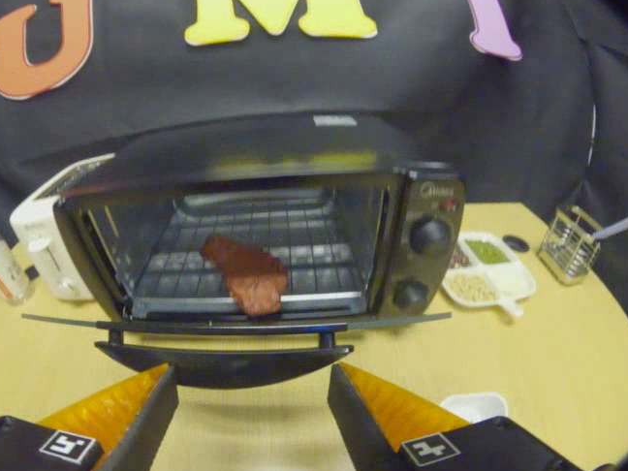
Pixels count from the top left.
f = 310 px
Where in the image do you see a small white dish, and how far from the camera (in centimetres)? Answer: (474, 404), 20cm
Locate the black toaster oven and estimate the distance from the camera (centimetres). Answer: (419, 230), 24cm
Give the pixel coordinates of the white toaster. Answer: (50, 242)
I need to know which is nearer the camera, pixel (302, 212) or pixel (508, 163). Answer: pixel (302, 212)
